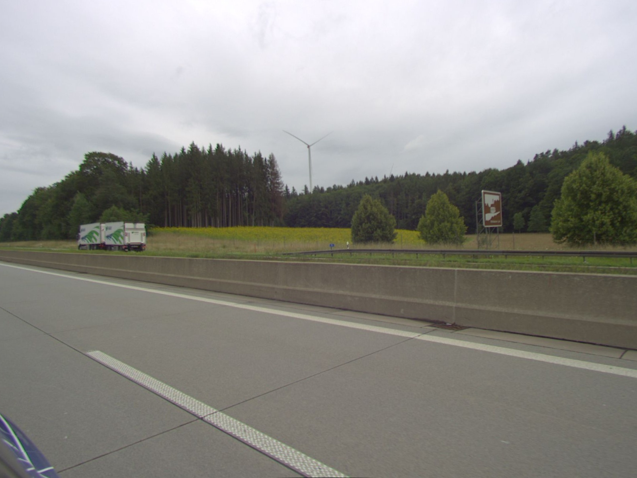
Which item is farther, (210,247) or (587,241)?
(210,247)

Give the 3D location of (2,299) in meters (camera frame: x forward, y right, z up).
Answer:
(11.18, -8.72, -1.63)

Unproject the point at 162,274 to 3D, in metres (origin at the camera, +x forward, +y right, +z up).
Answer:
(15.01, -5.84, -1.28)

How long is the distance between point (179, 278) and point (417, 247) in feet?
72.7

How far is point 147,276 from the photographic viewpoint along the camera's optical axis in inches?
622

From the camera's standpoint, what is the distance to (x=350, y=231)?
48.2 m

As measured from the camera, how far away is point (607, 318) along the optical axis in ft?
18.1

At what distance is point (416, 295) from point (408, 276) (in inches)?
15.3

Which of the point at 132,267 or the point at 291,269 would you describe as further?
the point at 132,267

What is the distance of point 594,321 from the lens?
561cm

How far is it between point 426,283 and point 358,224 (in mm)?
38017

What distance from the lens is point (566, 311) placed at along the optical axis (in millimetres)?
5863

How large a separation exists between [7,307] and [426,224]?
1369 inches

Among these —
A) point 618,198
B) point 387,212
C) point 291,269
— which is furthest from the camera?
point 387,212

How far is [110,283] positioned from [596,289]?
1557 cm

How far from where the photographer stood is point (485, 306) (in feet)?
22.0

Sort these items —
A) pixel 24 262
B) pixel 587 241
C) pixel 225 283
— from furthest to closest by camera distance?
pixel 24 262, pixel 587 241, pixel 225 283

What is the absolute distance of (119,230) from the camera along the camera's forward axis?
1959 inches

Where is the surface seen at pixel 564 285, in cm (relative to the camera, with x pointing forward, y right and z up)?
(594, 373, -68)

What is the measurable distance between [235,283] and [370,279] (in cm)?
486

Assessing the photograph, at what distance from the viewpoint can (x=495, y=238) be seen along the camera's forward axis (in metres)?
28.5

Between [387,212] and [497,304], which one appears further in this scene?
[387,212]

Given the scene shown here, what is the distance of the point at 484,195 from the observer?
2632 cm
